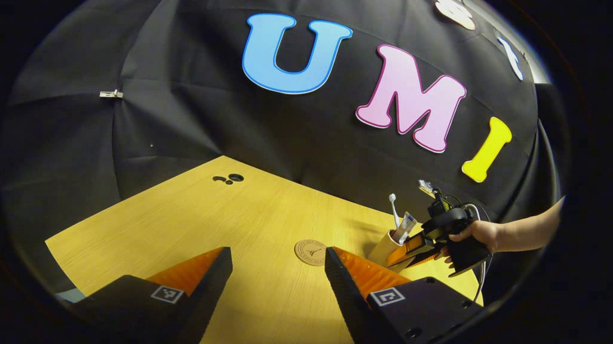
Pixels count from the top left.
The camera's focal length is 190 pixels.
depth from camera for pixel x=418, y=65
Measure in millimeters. approximately 455mm
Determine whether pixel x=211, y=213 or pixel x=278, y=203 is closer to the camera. pixel x=211, y=213
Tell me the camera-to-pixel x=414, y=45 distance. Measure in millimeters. approximately 424mm
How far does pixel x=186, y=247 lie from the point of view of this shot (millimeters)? approximately 285mm
